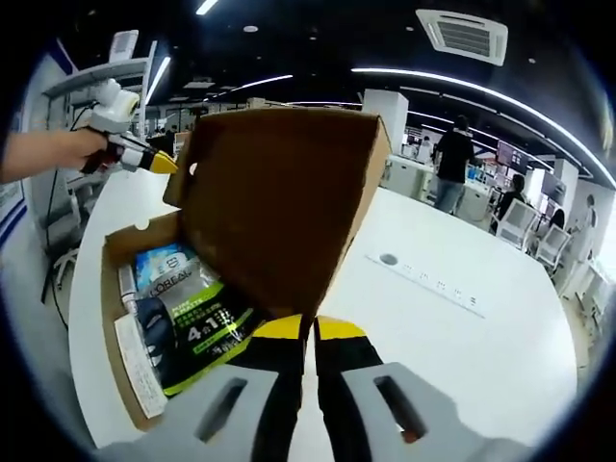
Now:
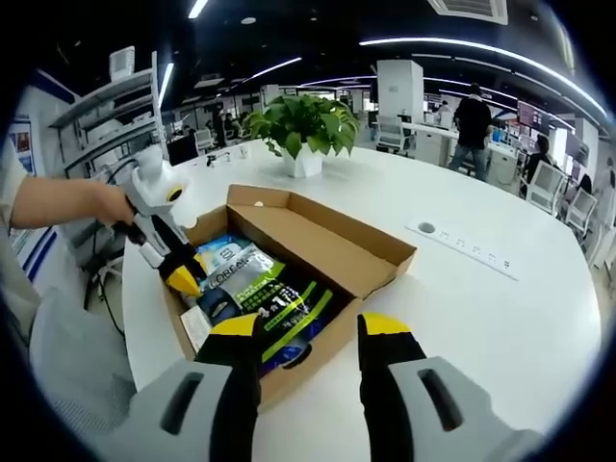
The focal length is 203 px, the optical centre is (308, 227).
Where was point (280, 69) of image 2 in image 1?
[270, 84]
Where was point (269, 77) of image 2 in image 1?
[258, 90]
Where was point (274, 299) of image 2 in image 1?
[208, 321]
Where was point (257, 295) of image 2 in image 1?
[192, 313]
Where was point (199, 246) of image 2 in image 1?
[148, 251]
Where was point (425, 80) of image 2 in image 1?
[409, 113]
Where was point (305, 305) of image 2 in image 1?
[239, 332]
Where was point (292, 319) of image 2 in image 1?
[223, 345]
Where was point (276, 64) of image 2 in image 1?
[267, 77]
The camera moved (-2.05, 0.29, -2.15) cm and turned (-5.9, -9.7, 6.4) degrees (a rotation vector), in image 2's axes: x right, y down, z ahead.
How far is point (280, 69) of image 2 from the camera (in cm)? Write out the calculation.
Match in image 1: (270, 84)
Lens distortion: too large to triangulate
Depth by eye ≈ 466.1 cm
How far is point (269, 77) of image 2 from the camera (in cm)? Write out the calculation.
Match in image 1: (258, 90)
Lens distortion: too large to triangulate
Depth by eye ≈ 509.2 cm
